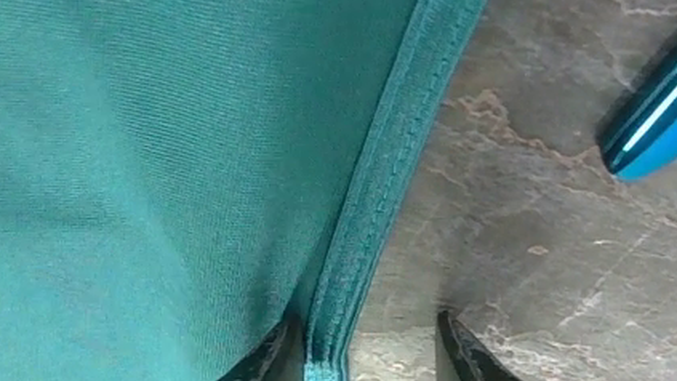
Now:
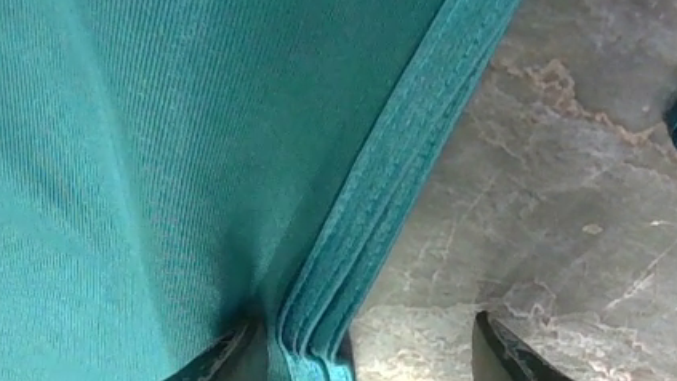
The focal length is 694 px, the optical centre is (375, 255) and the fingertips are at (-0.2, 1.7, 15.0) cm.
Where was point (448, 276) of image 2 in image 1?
[400, 301]
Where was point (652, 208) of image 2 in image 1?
[594, 228]
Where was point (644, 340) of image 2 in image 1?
[598, 356]
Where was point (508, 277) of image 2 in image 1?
[459, 300]
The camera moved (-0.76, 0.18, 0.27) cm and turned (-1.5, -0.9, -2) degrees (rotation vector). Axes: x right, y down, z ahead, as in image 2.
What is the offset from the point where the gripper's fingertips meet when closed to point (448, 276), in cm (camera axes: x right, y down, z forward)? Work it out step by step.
In image 1: (400, 301)
Lens distortion: small
Corrected for the turn = (400, 301) rotated by (1.5, 0.9, 2) degrees = (410, 284)
Disparity in x = 410 - 448 = -38 px
Pixels from centre = 410 - 375 = 35 px
Depth = (focal length * move right - pixels from centre * move ahead) / disparity = (694 * (-0.76) - 35 * 0.27) / (-38) = (-527.44 - 9.45) / (-38) = -536.89 / (-38) = 14.1 cm
Right of the camera = (x - centre x) * depth / focal length = (448 - 375) * 14.1 / 694 = 1.5 cm
Down from the camera = (y - centre y) * depth / focal length = (276 - 255) * 14.1 / 694 = 0.4 cm
From the fingertips = (right, down, depth) - fingertips = (1.5, 0.4, 14.1) - (-0.2, 1.7, 15.0) = (1.7, -1.3, -0.9) cm
Between the fingers? maybe
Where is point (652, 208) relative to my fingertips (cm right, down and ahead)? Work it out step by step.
In image 1: (594, 228)
Lens distortion: small
Corrected for the turn = (594, 228) rotated by (1.5, 0.9, 2) degrees = (607, 218)
Disparity in x = 607 - 652 = -45 px
Pixels from centre = 607 - 375 = 232 px
Depth = (focal length * move right - pixels from centre * move ahead) / disparity = (694 * (-0.76) - 232 * 0.27) / (-45) = (-527.44 - 62.64) / (-45) = -590.08 / (-45) = 13.1 cm
Right of the camera = (x - centre x) * depth / focal length = (652 - 375) * 13.1 / 694 = 5.2 cm
Down from the camera = (y - centre y) * depth / focal length = (208 - 255) * 13.1 / 694 = -0.9 cm
From the fingertips = (right, down, depth) - fingertips = (5.2, -0.9, 13.1) - (-0.2, 1.7, 15.0) = (5.4, -2.6, -1.9) cm
Between the fingers? no
